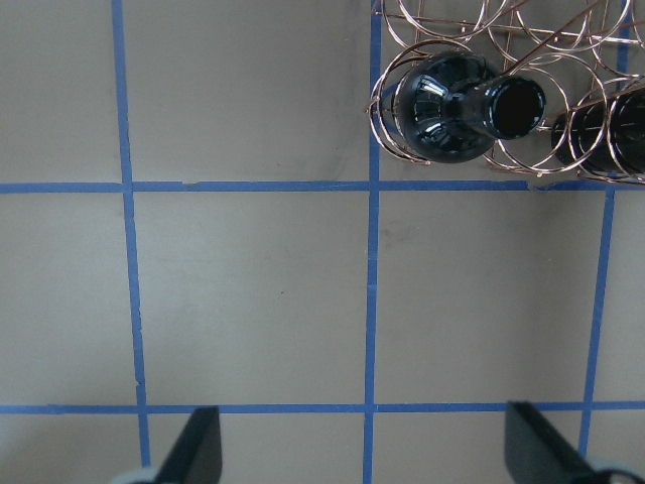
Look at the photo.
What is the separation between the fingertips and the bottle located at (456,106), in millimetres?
About 176 millimetres

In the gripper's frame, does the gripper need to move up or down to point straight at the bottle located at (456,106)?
Up

